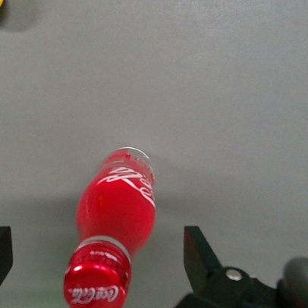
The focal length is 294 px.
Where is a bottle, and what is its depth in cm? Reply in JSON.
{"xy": [116, 211], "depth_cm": 15.7}
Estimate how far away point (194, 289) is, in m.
0.113
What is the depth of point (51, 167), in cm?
30.6
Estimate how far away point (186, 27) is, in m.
0.276
